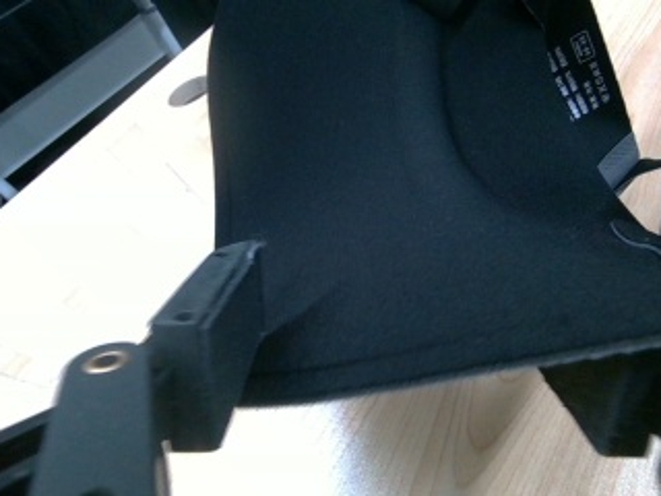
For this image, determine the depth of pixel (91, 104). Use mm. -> 1589 mm
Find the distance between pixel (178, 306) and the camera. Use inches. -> 3 in
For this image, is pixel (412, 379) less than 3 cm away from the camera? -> No
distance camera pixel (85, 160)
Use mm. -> 427 mm
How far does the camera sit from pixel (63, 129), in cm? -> 156 cm
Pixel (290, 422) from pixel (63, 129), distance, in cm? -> 170 cm
